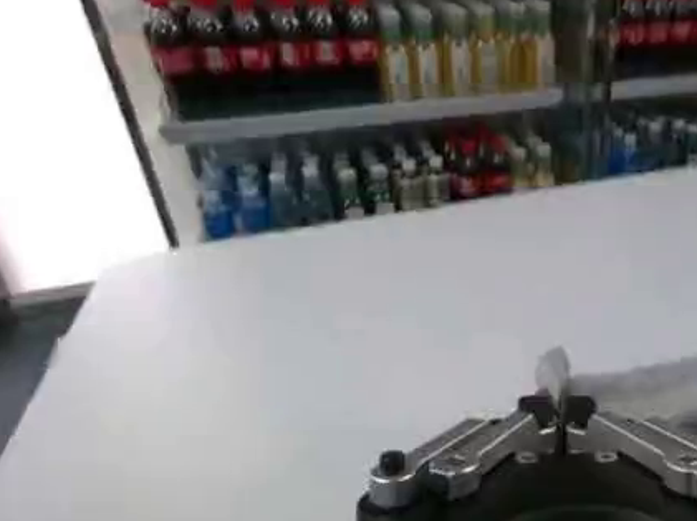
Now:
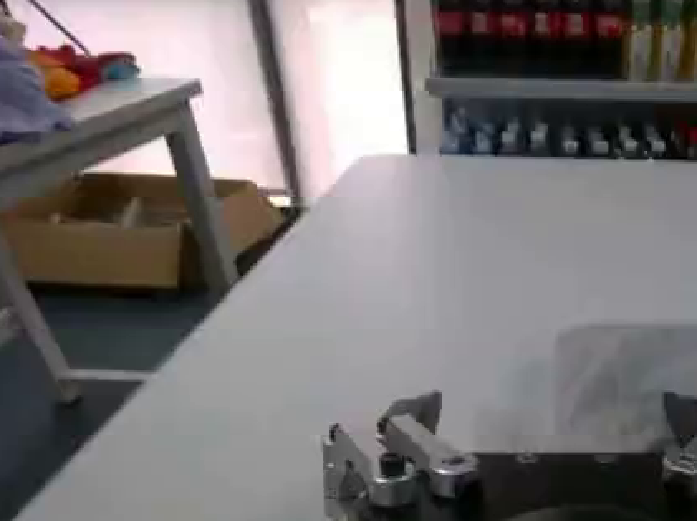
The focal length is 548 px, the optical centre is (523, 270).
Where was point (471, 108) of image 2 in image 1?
[223, 149]
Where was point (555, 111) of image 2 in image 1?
[322, 137]
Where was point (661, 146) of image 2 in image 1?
[439, 161]
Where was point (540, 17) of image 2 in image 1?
[286, 47]
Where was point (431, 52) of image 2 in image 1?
[159, 95]
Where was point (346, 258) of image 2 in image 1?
[142, 413]
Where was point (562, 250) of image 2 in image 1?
[390, 335]
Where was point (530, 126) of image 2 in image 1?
[299, 159]
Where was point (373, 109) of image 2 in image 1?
[91, 160]
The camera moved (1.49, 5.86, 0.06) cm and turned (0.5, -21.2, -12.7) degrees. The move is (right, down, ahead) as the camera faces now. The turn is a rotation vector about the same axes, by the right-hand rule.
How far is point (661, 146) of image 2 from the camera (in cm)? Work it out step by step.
Match in image 1: (439, 161)
Lens distortion: small
Corrected for the turn = (439, 161) rotated by (-0.5, 21.2, 12.7) degrees = (669, 171)
Parallax in y = 171 - 146 = 25 px
Pixels from centre = 171 - 270 = -99 px
Depth = (focal length * move down - pixels from centre * move ahead) / parallax = (548 * 5.86 - (-99) * 0.06) / 25 = (3211.28 - (-5.94)) / 25 = 3217.22 / 25 = 128.7 cm
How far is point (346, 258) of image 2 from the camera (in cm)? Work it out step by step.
Match in image 1: (142, 413)
Lens distortion: small
Corrected for the turn = (142, 413) rotated by (-0.5, 21.2, 12.7) degrees = (371, 341)
Parallax in y = 341 - 258 = 83 px
Pixels from centre = 341 - 270 = 71 px
Depth = (focal length * move down - pixels from centre * move ahead) / parallax = (548 * 5.86 - 71 * 0.06) / 83 = (3211.28 - 4.26) / 83 = 3207.02 / 83 = 38.6 cm
